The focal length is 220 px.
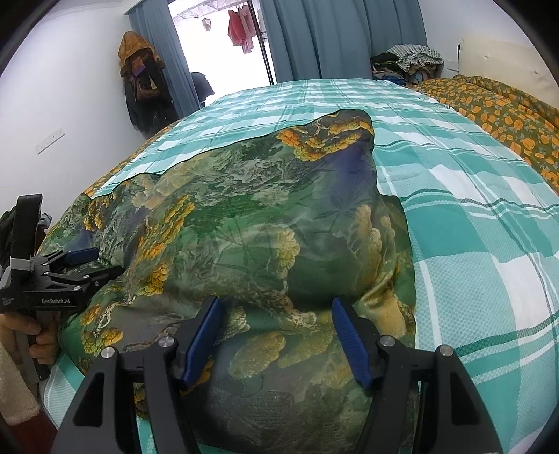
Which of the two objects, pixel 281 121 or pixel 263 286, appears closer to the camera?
pixel 263 286

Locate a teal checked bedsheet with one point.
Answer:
[472, 217]

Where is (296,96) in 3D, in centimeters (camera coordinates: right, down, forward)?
(7.6, -60.1, 74.7)

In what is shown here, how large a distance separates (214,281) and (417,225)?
0.176 metres

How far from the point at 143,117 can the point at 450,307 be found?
8.189 feet

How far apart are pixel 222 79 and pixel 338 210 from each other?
3.190m

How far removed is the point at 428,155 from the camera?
0.264m

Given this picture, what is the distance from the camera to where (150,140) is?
0.787 metres

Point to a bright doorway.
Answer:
(224, 52)

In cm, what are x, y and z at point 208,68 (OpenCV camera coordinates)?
(-99.9, -244.8, 218.0)

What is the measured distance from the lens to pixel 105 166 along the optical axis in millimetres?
1416

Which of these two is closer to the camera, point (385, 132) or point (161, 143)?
point (385, 132)

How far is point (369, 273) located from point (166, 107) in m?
2.487

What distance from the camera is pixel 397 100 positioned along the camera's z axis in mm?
586

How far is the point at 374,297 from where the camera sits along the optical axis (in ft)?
0.351

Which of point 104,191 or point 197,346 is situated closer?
point 197,346

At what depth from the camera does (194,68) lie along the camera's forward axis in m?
2.063

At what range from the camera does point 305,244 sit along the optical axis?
0.117 m

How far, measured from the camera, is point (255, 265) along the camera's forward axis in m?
0.116
